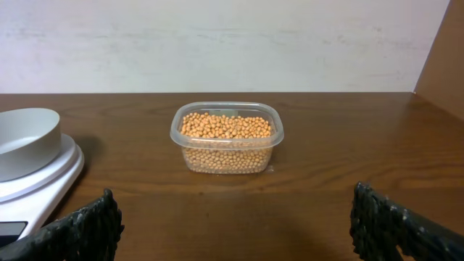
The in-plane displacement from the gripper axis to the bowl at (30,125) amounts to 28.0 cm left and 5.9 cm down.
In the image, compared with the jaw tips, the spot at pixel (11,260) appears lower.
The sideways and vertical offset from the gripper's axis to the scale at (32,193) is 23.5 cm left and 11.2 cm down.
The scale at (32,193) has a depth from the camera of 27.6 cm.
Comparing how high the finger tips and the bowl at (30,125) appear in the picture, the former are lower.
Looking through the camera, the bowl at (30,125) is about 32.4 cm away.
